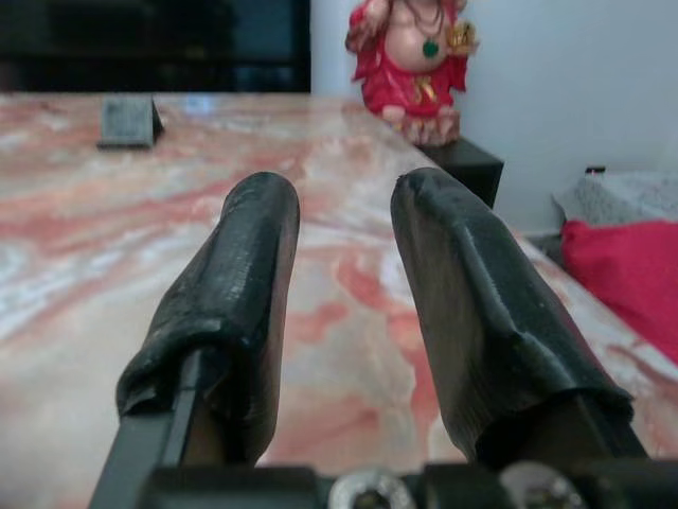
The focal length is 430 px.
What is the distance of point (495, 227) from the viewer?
70 mm

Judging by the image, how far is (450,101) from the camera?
1040 mm

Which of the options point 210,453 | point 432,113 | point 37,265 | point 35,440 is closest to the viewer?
point 210,453

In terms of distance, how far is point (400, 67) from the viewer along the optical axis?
1018 mm

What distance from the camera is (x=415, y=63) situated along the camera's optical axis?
1008mm

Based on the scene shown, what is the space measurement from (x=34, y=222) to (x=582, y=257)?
22.88 inches

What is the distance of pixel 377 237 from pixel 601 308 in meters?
0.154

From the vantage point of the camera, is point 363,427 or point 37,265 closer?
point 363,427

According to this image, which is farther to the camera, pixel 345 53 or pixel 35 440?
pixel 345 53

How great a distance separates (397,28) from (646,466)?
1.087 metres

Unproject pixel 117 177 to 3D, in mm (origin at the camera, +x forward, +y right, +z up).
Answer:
(401, -208, 67)

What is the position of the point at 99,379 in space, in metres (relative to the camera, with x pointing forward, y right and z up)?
(0.193, -0.109, -0.058)

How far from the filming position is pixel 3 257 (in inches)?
10.82

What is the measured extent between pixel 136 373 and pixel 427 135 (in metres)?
1.014

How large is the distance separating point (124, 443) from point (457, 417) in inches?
2.06

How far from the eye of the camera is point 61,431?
0.169m

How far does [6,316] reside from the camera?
22.6 cm

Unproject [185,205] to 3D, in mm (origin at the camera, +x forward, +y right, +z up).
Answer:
(353, -126, 36)

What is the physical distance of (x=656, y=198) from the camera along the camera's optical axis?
1.219m

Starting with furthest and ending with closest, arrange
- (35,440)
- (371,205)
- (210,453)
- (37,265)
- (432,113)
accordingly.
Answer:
(432,113) > (371,205) > (37,265) > (35,440) > (210,453)

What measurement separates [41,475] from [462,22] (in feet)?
3.688

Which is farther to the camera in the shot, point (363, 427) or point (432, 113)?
point (432, 113)

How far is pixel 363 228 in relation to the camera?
13.30 inches
